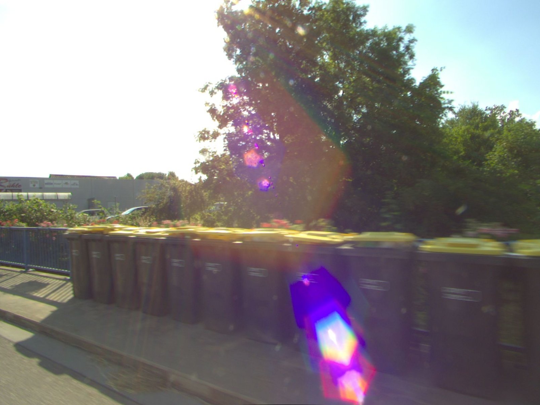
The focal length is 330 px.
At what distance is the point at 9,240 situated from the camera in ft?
28.2

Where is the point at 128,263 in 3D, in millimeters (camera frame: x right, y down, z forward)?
(-1921, 801, 4573)

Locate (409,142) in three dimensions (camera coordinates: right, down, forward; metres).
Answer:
(6.36, -2.64, 14.94)

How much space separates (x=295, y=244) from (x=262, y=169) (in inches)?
375

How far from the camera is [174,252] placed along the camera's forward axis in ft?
13.2

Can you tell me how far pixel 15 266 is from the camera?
831 cm

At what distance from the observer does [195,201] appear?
1508 centimetres

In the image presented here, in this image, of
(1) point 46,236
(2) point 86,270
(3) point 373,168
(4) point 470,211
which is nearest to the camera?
(2) point 86,270

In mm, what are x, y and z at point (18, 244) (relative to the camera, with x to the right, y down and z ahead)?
(-6085, 988, 8226)

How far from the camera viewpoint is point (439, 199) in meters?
9.78

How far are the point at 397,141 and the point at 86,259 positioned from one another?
39.9 feet

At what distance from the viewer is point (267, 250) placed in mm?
3190

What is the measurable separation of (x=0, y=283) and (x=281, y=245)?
250 inches

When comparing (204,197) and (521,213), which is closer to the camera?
(521,213)

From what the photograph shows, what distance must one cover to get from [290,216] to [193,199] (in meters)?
4.84

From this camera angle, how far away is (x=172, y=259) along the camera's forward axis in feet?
13.1

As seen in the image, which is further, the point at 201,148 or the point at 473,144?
the point at 473,144

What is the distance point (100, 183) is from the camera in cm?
3700

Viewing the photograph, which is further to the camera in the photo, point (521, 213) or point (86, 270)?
point (521, 213)

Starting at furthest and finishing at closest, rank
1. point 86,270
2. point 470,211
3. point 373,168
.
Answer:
point 373,168
point 470,211
point 86,270

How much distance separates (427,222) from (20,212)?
12.6m

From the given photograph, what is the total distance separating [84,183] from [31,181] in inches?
179

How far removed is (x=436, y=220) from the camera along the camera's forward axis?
917 centimetres
